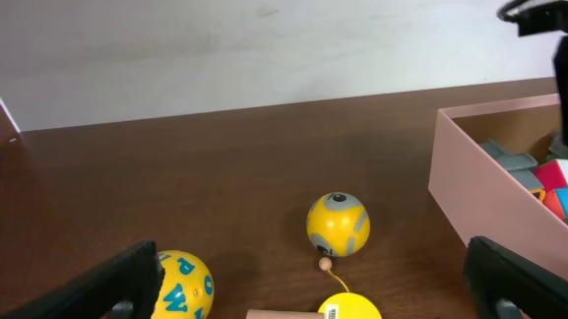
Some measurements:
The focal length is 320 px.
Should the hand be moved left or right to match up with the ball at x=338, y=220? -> right
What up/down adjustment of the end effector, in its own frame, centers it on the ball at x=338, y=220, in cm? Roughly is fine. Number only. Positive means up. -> -10
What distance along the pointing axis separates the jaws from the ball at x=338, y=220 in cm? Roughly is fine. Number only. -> 14
